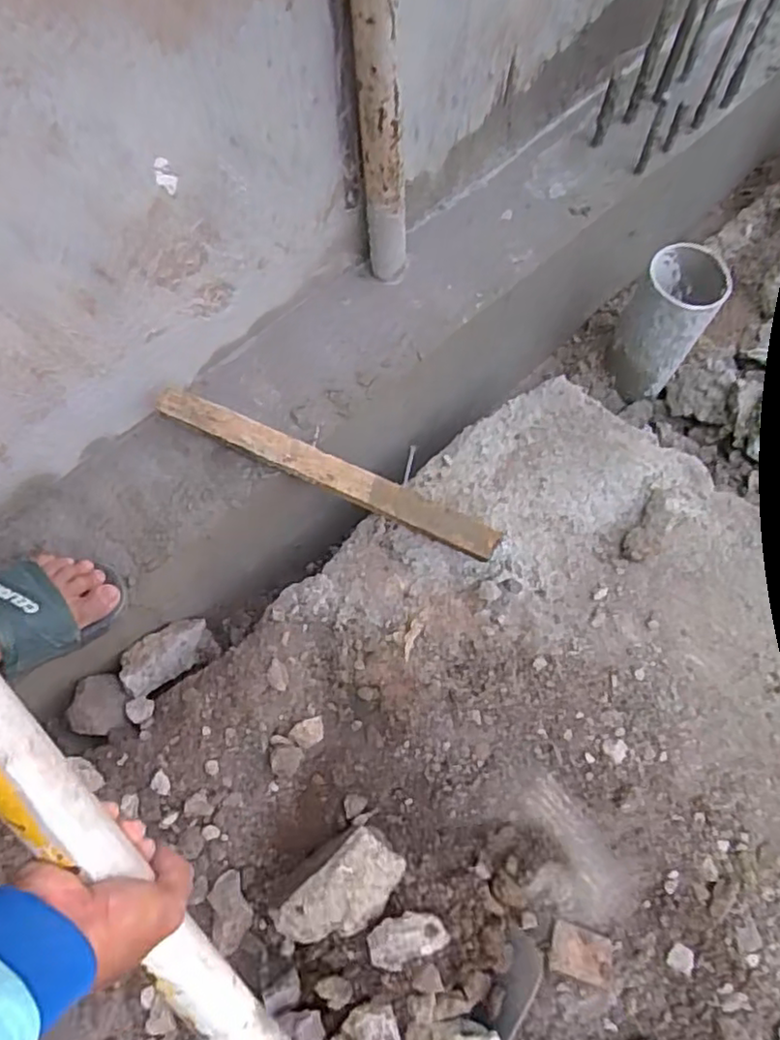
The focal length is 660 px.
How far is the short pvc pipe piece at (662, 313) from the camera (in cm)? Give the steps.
Endpoints: (712, 250), (615, 387)
Actual span ≈ 25.3 cm
Apparent span = sqrt((712 - 615)^2 + (387 - 250)^2) = 168 px
Depth = focal length * actual span / apparent span = 660 * 25.3 / 168 = 99.4 cm
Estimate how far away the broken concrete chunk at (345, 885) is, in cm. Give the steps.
Endpoints: (281, 936), (389, 843)
Actual span ≈ 13.3 cm
Apparent span = sqrt((389 - 281)^2 + (936 - 843)^2) = 143 px
Depth = focal length * actual span / apparent span = 660 * 13.3 / 143 = 61.4 cm
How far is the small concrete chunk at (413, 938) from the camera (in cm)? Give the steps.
Endpoints: (369, 956), (441, 921)
Actual span ≈ 7.3 cm
Apparent span = sqrt((441 - 369)^2 + (956 - 921)^2) = 80 px
Depth = focal length * actual span / apparent span = 660 * 7.3 / 80 = 60.2 cm
